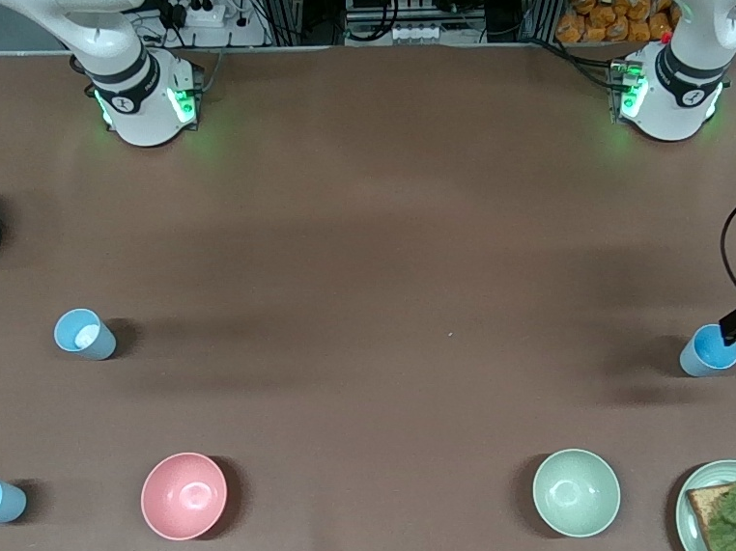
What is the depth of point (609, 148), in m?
1.258
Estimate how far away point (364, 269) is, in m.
1.179
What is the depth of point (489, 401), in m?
1.083
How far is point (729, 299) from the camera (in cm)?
114.7
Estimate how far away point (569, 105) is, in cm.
129.6
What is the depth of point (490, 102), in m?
1.287
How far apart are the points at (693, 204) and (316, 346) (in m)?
0.757
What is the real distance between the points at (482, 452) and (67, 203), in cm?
92.2
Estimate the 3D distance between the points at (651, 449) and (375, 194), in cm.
67.7
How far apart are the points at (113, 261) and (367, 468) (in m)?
0.620
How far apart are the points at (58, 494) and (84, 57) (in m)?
0.732
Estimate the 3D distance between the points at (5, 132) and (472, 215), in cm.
96.7
